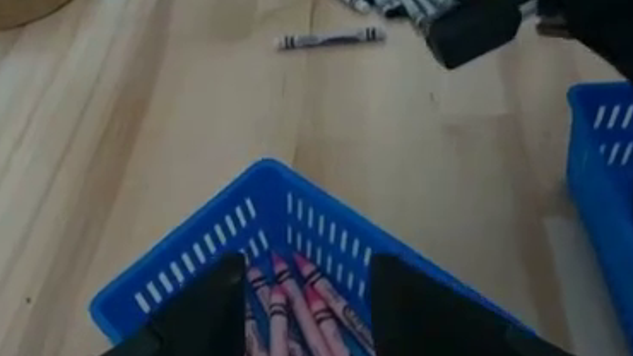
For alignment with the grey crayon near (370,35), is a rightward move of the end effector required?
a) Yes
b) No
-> a
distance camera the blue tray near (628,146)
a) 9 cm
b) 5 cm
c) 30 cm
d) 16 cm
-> c
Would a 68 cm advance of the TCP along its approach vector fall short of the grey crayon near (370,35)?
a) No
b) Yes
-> a
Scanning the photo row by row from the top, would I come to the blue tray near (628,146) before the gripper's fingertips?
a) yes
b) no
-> a
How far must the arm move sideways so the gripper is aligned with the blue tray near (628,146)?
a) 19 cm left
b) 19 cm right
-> b
